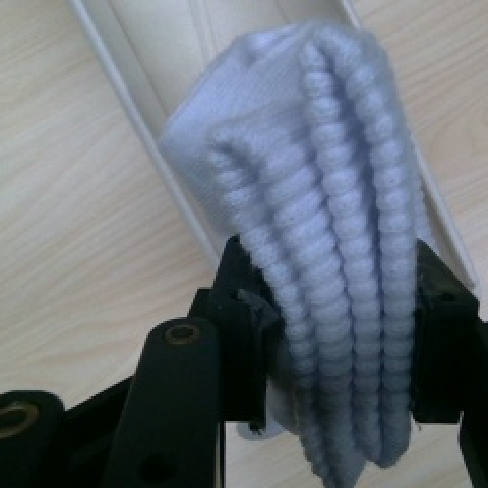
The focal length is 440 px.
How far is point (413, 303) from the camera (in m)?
0.081
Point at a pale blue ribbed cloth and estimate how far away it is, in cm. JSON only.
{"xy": [285, 145], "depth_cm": 8.1}
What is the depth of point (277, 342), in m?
0.088
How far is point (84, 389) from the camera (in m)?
0.294
